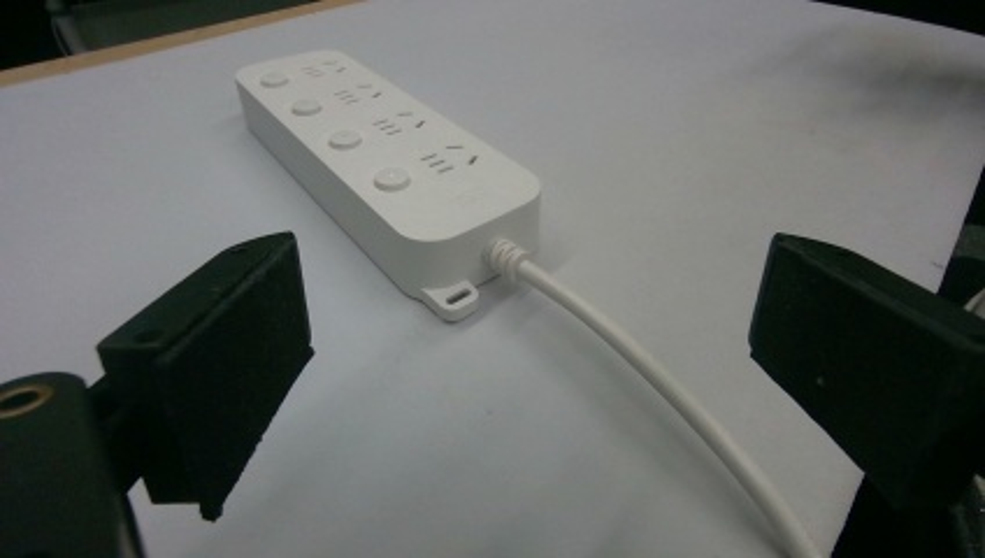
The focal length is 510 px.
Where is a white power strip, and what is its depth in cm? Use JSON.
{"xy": [384, 156], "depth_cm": 22.7}
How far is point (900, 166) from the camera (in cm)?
28.8
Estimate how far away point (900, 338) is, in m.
0.067
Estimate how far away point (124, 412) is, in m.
0.061
